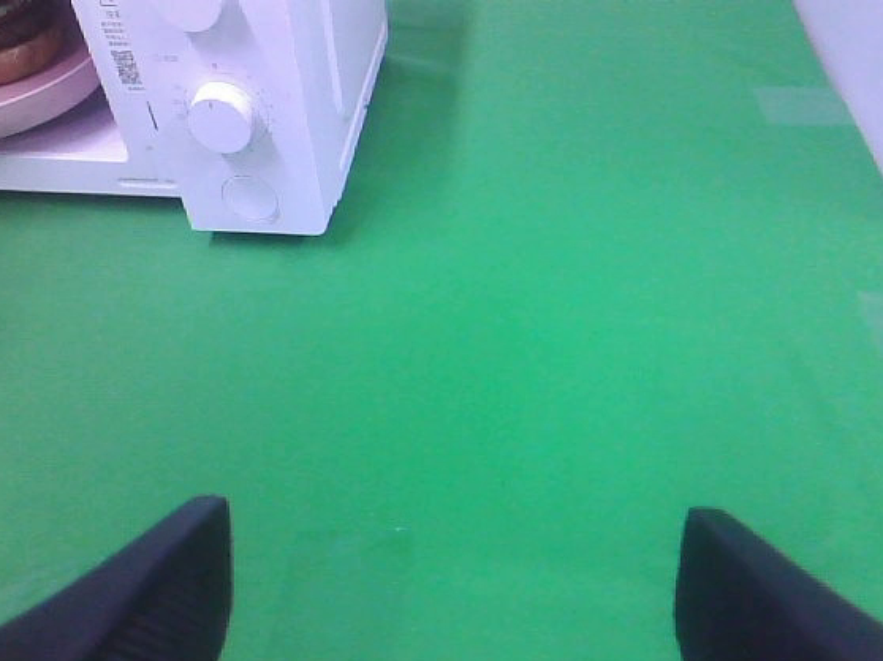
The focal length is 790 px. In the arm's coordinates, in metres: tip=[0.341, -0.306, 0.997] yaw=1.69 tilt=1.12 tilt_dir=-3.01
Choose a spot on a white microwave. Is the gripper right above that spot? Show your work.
White microwave: at (296, 95)
Spot straight below the gripper: below the image
Offset right in the image ≈ -0.089 m
Offset up in the image ≈ 0.350 m
Image right, in the arm's axes = (cos(yaw), sin(yaw)) = (cos(1.69), sin(1.69)) = (-0.119, 0.993)
Image up, in the arm's axes = (-sin(yaw), cos(yaw)) = (-0.993, -0.119)
Move = offset right × image right + offset up × image up = -0.089 × (-0.119, 0.993) + 0.350 × (-0.993, -0.119) = (-0.337, -0.130) m
Goal = tip + move = (0.341, -0.306) + (-0.337, -0.130) = (0.004, -0.436) m
Length of the move = √((-0.337)² + (-0.130)²) = 0.361 m
Lined up (within 0.02 m)? 0.361 ≥ 0.02, so no
